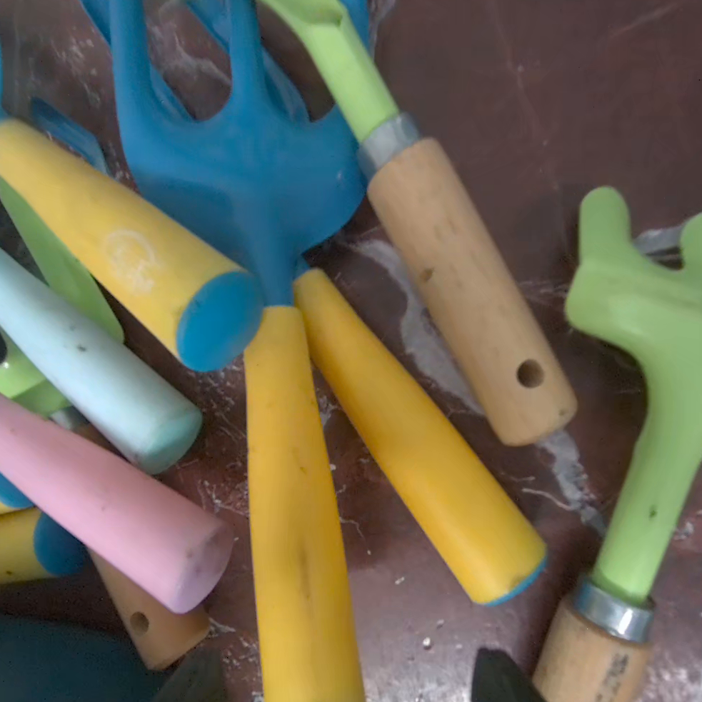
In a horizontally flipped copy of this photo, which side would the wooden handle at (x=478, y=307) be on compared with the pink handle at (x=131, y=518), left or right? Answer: left
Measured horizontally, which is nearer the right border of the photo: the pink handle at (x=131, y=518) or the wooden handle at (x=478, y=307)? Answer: the wooden handle
